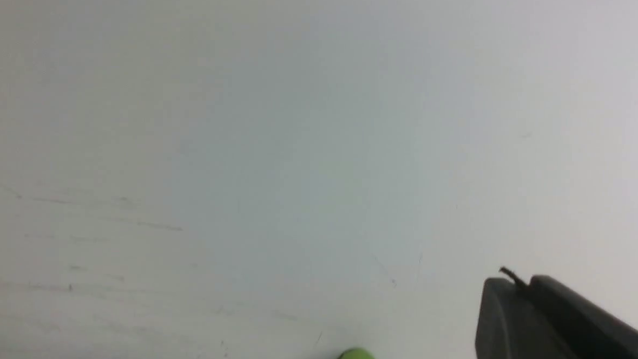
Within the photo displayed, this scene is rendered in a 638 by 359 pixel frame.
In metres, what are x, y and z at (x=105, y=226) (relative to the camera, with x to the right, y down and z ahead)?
(-0.309, 0.068, 0.717)

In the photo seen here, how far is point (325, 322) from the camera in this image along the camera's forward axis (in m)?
0.762

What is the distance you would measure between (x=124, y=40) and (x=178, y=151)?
15.9 cm

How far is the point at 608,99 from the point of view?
2.219 ft

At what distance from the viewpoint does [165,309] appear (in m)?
0.750

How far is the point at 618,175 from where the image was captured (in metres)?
0.699

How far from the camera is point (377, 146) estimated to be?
2.260 feet

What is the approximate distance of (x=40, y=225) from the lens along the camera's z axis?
71.8cm

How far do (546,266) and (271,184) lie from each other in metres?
0.430

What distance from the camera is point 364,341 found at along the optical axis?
772mm

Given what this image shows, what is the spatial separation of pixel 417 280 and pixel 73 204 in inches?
20.35

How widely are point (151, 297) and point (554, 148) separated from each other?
63.0 cm

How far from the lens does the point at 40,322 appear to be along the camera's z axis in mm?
751

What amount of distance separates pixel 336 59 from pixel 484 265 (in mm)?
377

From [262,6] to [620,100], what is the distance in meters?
0.508

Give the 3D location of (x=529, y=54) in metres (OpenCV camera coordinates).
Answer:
(0.285, -0.169, 0.661)

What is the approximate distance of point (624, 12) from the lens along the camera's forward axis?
0.650 metres

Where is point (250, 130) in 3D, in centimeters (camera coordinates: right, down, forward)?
(-9.5, -6.8, 68.3)
